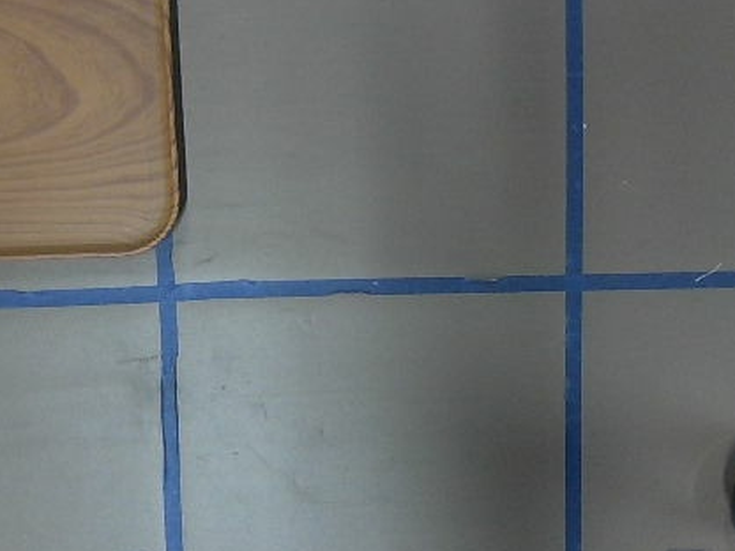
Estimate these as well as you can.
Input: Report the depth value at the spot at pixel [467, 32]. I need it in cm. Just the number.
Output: 47.8
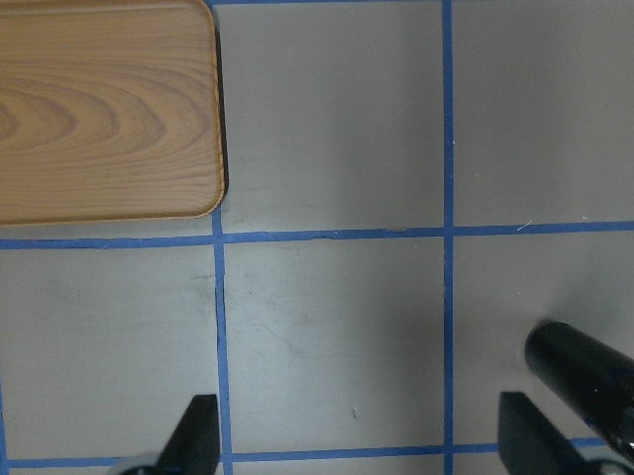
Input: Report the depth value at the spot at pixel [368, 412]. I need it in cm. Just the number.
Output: 49.6
